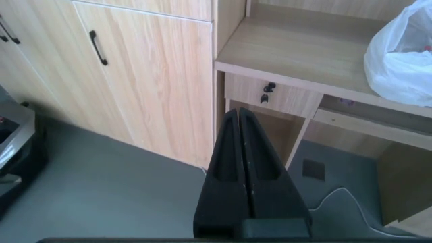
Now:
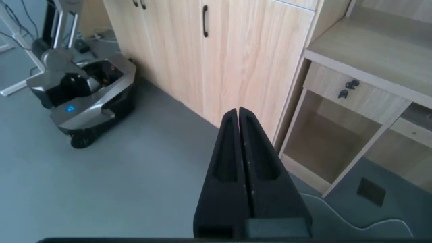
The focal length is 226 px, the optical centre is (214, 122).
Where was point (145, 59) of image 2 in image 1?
[45, 99]
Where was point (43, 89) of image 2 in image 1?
out of view
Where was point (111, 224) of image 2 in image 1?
out of view
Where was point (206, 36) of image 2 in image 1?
[105, 63]
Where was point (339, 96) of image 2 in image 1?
[261, 101]
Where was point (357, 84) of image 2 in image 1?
[274, 86]
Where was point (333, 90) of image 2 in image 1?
[254, 96]
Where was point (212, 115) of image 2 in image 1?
[144, 143]
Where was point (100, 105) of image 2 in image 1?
out of view
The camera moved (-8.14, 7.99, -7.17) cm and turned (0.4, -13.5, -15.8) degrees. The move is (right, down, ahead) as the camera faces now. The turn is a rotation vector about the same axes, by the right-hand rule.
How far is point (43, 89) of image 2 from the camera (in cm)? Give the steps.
Same point in image 1: out of view, so can't triangulate
Estimated depth ≈ 112.8 cm
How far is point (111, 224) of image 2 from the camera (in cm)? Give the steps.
Same point in image 1: out of view, so can't triangulate
Estimated depth ≈ 94.6 cm
